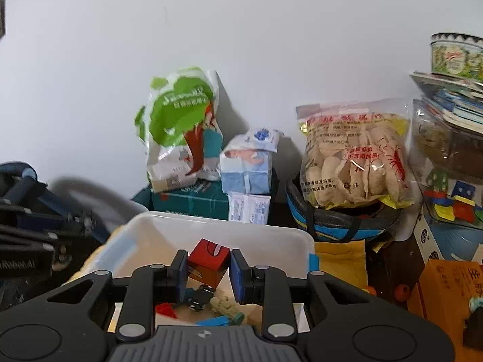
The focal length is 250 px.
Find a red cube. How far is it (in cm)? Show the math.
Position in the image: (208, 262)
Edges: (199, 281), (216, 244)
Size in the image = √((216 - 199)² + (281 - 244)²) = 41 px
True size ≈ 2.3 cm
Distance = focal length · true size / size in the image = 250 · 2.3 / 41 = 14.0 cm
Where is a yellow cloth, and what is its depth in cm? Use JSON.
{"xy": [344, 260], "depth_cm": 42.6}
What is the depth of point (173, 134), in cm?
54.8
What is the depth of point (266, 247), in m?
0.36
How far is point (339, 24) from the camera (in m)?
0.42
